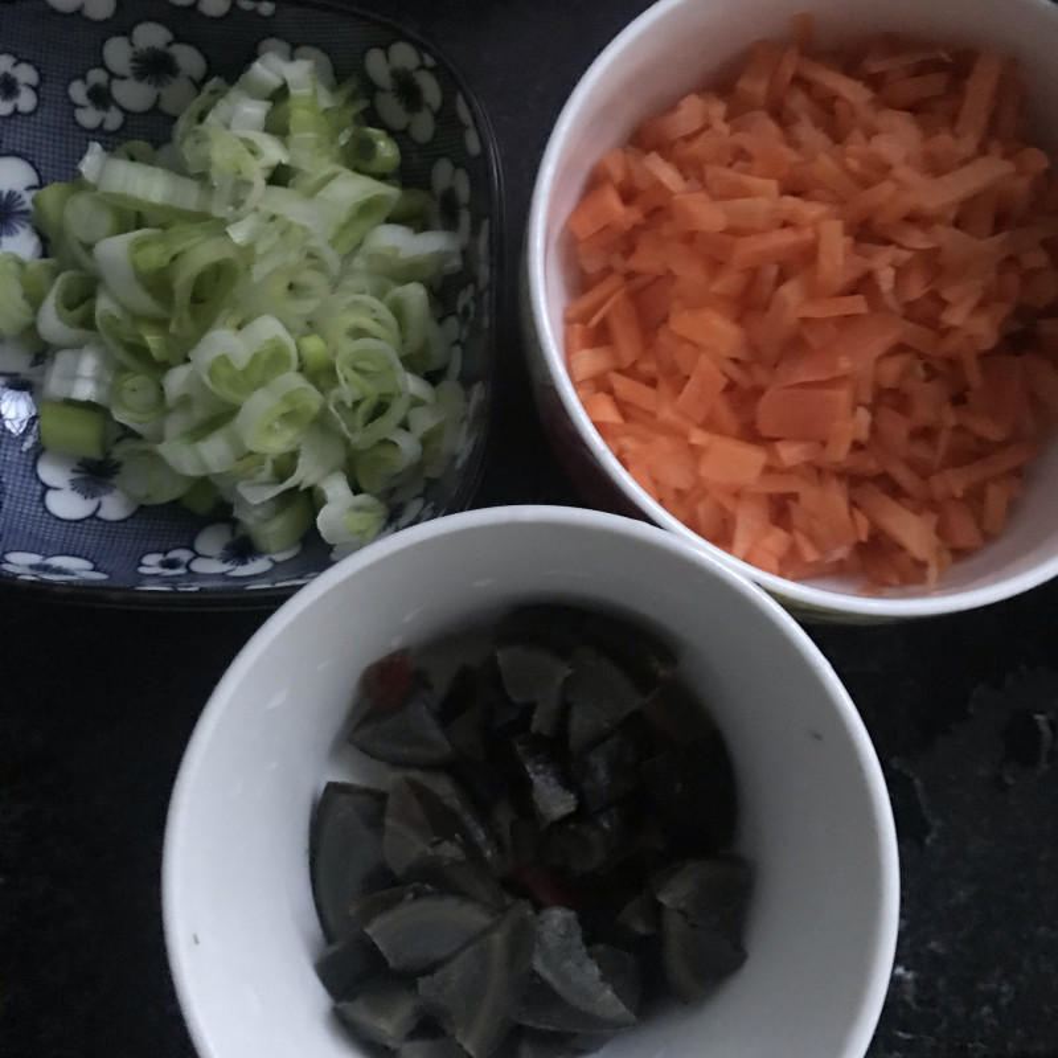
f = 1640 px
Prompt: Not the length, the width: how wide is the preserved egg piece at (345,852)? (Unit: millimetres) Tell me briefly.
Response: 14 millimeters

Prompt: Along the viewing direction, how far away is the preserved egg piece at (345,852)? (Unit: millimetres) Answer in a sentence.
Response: It's 304 millimeters away.

